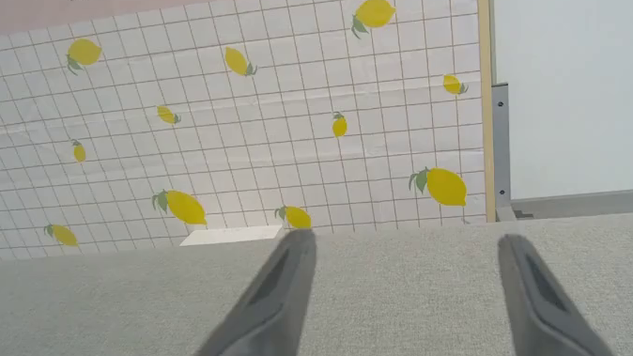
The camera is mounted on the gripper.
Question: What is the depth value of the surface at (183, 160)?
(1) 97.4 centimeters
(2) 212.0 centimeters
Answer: (1)

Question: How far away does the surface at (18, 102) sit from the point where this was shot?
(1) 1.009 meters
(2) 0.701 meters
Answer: (1)

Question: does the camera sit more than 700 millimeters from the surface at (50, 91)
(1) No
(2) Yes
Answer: (2)

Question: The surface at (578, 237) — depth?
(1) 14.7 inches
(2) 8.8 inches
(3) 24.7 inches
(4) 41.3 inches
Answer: (1)

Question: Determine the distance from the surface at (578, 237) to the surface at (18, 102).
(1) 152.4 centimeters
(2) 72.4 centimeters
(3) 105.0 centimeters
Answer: (3)

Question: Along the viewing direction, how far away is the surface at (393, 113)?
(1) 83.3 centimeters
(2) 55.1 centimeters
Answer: (1)

